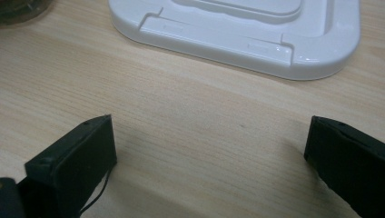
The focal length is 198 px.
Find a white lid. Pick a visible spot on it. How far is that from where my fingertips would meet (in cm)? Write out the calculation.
Where the fingertips would meet: at (208, 120), depth ≈ 11.2 cm
White lid: at (236, 41), depth ≈ 11.8 cm
Ahead = object depth - fingertip depth = 11.8 - 11.2 = 0.6 cm
Right of the fingertips ≈ 1.8 cm
Down from the fingertips ≈ -4.7 cm
Total distance = sqrt(ahead^2 + right^2 + down^2) = sqrt(0.6^2 + 1.8^2 + (-4.7)^2) = 5.1 cm
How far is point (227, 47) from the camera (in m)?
0.12
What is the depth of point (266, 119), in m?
0.10
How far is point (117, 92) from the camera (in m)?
0.11
